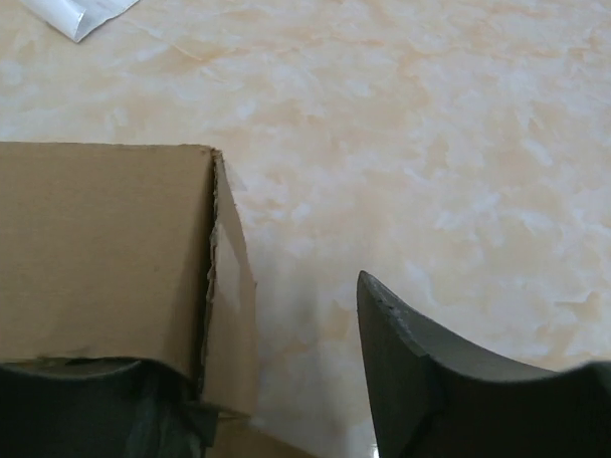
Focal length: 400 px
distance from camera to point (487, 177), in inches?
9.8 inches.

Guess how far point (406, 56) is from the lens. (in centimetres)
29.6 centimetres.

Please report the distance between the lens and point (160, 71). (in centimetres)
26.4 centimetres.

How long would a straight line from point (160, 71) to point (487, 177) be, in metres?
0.227 metres.

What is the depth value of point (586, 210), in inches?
9.7 inches.

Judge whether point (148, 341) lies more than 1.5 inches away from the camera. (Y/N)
Y.

